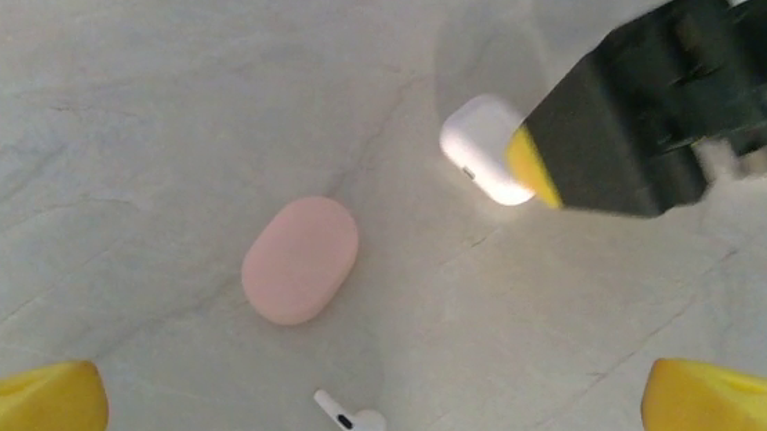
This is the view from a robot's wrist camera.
Question: Measured side to side, is the pale pink pebble-shaped charging case larger than 8 cm?
A. No
B. Yes
Answer: A.

